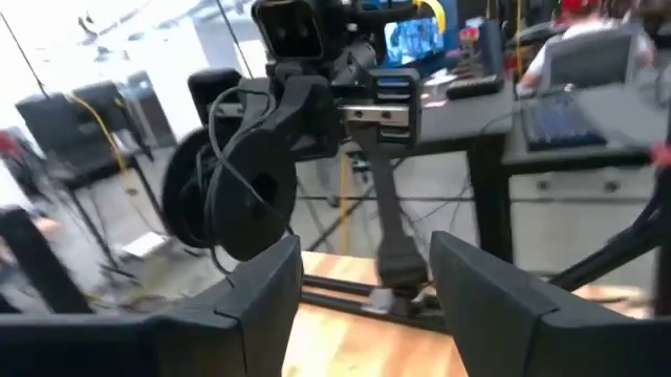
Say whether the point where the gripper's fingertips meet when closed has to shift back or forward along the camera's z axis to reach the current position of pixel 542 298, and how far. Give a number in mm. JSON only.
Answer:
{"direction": "back", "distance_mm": 45}

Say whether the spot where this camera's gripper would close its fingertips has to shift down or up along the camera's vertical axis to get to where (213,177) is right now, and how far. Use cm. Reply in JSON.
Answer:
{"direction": "up", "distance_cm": 2.6}

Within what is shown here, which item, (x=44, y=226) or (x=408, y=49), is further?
(x=44, y=226)

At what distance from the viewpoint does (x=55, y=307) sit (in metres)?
1.594

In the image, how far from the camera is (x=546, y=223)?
208.5cm

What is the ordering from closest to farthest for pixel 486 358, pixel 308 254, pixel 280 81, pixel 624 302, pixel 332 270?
1. pixel 486 358
2. pixel 280 81
3. pixel 624 302
4. pixel 332 270
5. pixel 308 254

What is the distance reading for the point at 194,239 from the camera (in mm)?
169

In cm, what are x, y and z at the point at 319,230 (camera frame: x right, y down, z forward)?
(-15.6, 32.0, 278.4)

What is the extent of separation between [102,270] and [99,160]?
3.680 ft

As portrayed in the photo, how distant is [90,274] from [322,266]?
3.002 meters

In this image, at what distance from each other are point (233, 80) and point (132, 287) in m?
2.922

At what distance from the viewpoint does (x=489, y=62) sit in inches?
47.17

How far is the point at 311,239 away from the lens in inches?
106.39

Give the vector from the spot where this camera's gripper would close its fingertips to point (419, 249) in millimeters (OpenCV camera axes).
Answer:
(132, 82, 482)

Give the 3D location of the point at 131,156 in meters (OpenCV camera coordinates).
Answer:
(-1.542, -0.263, 2.515)

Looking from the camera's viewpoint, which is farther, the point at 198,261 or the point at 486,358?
the point at 198,261

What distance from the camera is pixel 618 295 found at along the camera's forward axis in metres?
0.568

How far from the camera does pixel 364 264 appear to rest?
836 millimetres

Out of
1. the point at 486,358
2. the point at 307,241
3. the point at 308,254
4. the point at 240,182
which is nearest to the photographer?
the point at 486,358

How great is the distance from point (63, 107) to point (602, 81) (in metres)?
3.435

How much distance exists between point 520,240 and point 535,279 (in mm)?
2207

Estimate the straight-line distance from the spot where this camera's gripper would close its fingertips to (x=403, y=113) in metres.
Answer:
0.137

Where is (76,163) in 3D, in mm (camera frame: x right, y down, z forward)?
(-1814, -193, 2322)

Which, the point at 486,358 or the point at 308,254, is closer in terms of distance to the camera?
the point at 486,358

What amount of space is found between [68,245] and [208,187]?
4.216 metres

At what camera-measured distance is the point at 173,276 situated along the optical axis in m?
2.620

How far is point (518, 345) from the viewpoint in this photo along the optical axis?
0.216ft
